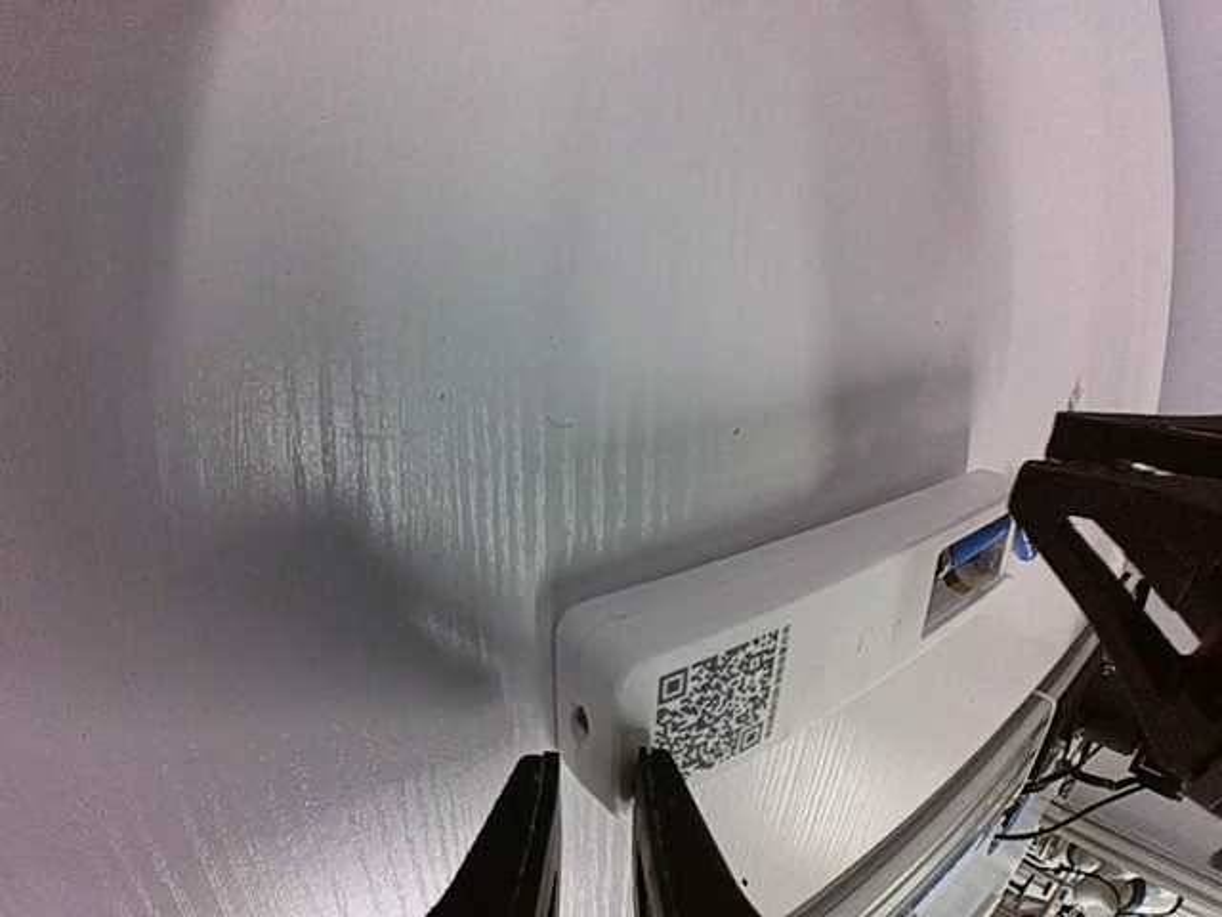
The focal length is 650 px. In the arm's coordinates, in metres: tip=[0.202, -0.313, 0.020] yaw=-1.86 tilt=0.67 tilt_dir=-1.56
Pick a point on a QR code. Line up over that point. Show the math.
QR code: pixel (718, 702)
Going straight down, the gripper lands at: (591, 783)
Gap right in the picture ~ 0.021 m
Gap up in the picture ~ 0.010 m
Picture right, in the arm's axes = (cos(yaw), sin(yaw)) = (cos(-1.86), sin(-1.86)) = (-0.285, -0.958)
Picture up, in the arm's axes = (-sin(yaw), cos(yaw)) = (0.958, -0.285)
Move = gap right * picture right + gap up * picture up = 0.021 * (-0.285, -0.958) + 0.010 * (0.958, -0.285) = (0.004, -0.023) m
Target = tip + move = (0.202, -0.313) + (0.004, -0.023) = (0.206, -0.336) m
Length of the move = sqrt(0.004**2 + (-0.023)**2) = 0.023 m
Already lined up (within 0.02 m)? 0.023 >= 0.02, so no
